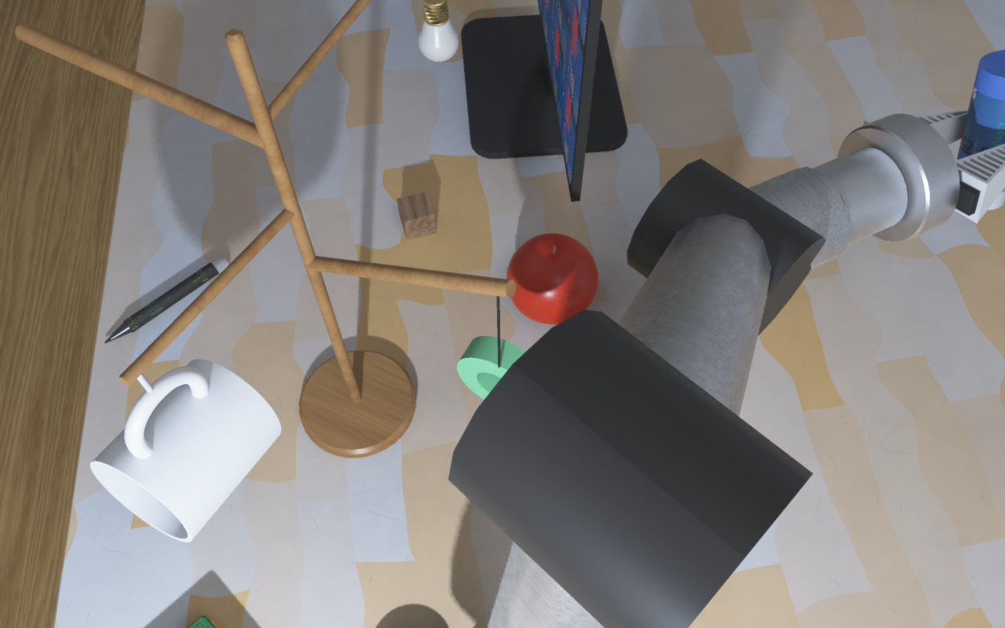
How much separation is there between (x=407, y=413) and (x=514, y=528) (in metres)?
0.464

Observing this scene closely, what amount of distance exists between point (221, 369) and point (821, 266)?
1.900ft

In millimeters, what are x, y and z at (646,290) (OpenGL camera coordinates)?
(67, 11, -390)

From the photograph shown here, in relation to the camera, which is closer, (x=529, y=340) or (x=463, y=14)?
(x=529, y=340)

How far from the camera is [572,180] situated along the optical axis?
0.719 metres

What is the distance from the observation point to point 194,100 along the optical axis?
0.470m

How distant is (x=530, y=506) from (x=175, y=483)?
11.31 inches

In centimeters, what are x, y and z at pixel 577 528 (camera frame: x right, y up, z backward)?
(2.2, -6.4, -25.0)

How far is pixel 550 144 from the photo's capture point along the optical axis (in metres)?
0.896

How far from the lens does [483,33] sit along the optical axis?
991 millimetres

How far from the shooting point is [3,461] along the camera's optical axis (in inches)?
61.96

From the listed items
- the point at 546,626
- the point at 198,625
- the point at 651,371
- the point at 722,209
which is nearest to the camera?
the point at 651,371

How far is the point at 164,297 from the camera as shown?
2.592ft

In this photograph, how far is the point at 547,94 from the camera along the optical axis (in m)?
0.936

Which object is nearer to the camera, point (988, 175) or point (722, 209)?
point (722, 209)

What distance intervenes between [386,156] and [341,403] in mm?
300

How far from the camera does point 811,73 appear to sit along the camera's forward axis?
96.6cm

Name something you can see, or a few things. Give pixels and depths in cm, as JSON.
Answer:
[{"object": "bulb", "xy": [437, 32], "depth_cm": 57.0}, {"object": "marker", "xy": [170, 297], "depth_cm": 79.2}]
